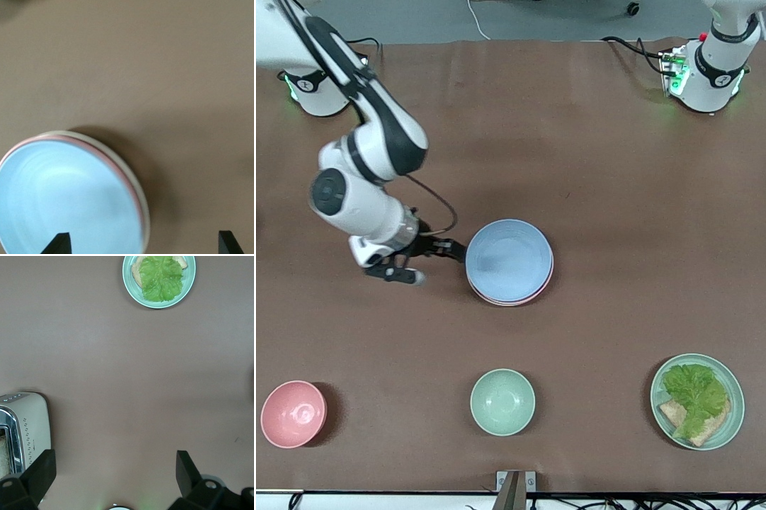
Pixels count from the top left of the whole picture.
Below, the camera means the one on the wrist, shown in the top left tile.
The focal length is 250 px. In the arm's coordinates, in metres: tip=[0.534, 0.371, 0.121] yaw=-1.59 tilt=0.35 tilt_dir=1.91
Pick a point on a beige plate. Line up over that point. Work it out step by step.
Beige plate: at (130, 171)
Where the gripper would land: (186, 173)
Error right in the image ≈ -0.058 m
Error up in the image ≈ 0.004 m
Image right, in the arm's axes = (cos(yaw), sin(yaw)) = (cos(-1.59), sin(-1.59)) = (-0.019, -1.000)
Image up, in the arm's axes = (-sin(yaw), cos(yaw)) = (1.000, -0.019)
Move = error right × image right + error up × image up = -0.058 × (-0.019, -1.000) + 0.004 × (1.000, -0.019) = (0.005, 0.058) m
Target = tip + move = (0.534, 0.371) + (0.005, 0.058) = (0.539, 0.429) m
Distance to move = √(0.005² + 0.058²) = 0.058 m
Already lined up (within 0.02 m)? 0.058 ≥ 0.02, so no
